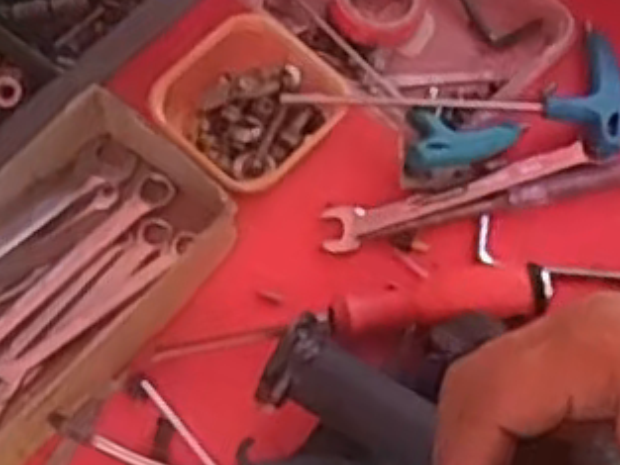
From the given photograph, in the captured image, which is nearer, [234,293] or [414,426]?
[414,426]

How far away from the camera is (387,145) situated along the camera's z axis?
0.686 m

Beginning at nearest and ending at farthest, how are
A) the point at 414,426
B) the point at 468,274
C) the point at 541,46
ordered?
the point at 414,426 → the point at 468,274 → the point at 541,46

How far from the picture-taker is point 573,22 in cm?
70.3

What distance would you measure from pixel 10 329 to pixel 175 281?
0.291 ft

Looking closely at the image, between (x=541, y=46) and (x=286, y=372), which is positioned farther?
(x=541, y=46)

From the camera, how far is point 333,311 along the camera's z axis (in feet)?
2.106

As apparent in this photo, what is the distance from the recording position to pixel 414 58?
0.722 meters

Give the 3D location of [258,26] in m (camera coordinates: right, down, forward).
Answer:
(-0.029, -0.115, 0.688)

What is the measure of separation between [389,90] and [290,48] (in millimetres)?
61

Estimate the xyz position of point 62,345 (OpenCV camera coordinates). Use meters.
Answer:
(-0.129, 0.059, 0.646)

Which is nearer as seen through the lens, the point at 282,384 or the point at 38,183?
the point at 282,384

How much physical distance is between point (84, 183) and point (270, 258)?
111 millimetres

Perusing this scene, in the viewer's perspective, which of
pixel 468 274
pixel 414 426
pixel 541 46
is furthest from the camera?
pixel 541 46

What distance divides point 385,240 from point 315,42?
0.421ft

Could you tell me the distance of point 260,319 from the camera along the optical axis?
660 mm

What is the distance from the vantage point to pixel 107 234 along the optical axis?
66.9 cm

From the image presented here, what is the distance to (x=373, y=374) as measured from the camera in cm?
59.3

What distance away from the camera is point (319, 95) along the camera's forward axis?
67.0 centimetres

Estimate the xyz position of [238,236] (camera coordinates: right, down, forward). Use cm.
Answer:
(-3.9, 0.2, 67.1)

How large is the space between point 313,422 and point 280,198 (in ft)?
0.442

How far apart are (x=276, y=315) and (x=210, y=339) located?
37mm

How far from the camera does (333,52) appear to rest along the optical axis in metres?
0.715
